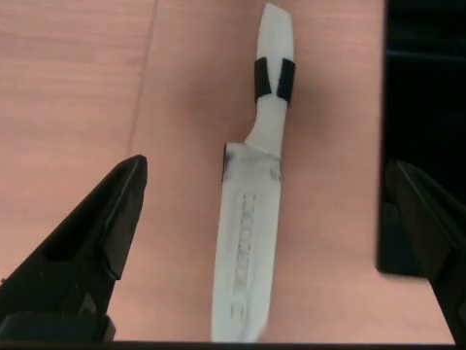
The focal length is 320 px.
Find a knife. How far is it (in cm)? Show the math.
Pixel: (245, 164)
Edge pixels: (223, 170), (279, 176)
Size in pixels = √((279 − 223)² + (176 − 170)²) = 56 px
True size ≈ 3.9 cm
Depth = focal length × true size ÷ size in pixels = 320 × 3.9 ÷ 56 = 22.3 cm
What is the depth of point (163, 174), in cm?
23.4
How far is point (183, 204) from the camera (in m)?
0.228
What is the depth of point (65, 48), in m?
0.262
